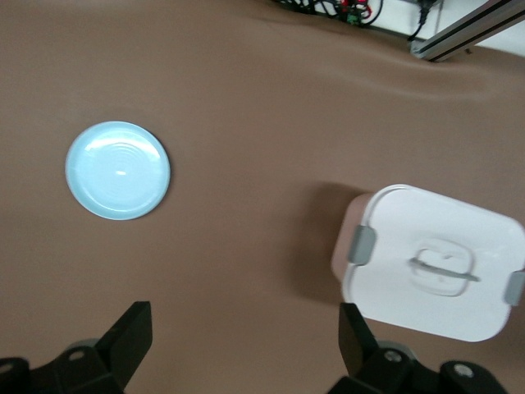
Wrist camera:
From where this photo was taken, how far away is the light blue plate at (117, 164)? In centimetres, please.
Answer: 60.7 cm
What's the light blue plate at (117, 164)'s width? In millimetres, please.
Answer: 189 mm
